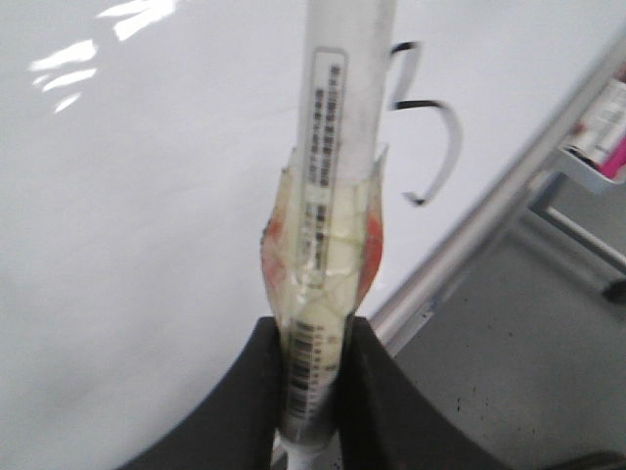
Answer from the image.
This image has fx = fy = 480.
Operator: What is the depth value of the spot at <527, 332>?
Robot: 107.8 centimetres
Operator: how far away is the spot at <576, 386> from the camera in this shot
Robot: 101.7 centimetres
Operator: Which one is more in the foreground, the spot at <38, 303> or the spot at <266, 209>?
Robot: the spot at <38, 303>
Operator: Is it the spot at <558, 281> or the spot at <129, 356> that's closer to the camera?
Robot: the spot at <129, 356>
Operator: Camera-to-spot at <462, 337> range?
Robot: 108.2 centimetres
